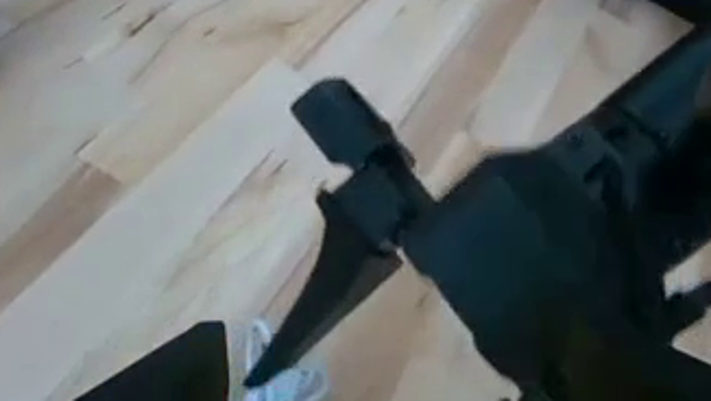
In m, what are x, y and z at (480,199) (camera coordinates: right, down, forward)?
(0.032, 0.000, 0.184)

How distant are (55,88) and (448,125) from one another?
0.25m

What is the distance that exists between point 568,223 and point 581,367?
0.272ft

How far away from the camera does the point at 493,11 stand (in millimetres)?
589

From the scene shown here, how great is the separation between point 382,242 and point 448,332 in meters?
0.16

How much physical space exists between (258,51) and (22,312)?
23.7 centimetres

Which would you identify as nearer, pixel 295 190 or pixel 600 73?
pixel 295 190

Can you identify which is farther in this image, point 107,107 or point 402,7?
point 402,7

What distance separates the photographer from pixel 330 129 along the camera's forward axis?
9.44 inches

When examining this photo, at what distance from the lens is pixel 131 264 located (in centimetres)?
35.4

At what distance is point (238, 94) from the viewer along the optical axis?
0.45 meters

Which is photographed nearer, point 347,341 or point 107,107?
point 347,341

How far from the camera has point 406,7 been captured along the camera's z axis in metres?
0.56

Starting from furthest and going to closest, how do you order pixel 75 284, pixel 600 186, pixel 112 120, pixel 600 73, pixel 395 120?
1. pixel 600 73
2. pixel 395 120
3. pixel 112 120
4. pixel 75 284
5. pixel 600 186

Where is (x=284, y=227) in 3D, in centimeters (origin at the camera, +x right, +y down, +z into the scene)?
(-4.0, 1.5, 39.4)

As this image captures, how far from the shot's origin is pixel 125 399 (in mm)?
75

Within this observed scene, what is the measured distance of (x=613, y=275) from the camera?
17.5 centimetres

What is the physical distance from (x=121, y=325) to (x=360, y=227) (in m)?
0.16

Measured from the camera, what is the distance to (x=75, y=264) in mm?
345

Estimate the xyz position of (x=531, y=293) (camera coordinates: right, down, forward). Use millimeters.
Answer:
(43, 23, 175)

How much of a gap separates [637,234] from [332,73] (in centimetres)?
31.3

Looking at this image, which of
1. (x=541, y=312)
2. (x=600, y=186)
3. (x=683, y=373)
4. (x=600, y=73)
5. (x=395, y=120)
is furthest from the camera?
(x=600, y=73)

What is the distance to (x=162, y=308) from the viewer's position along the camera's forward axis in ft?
1.13
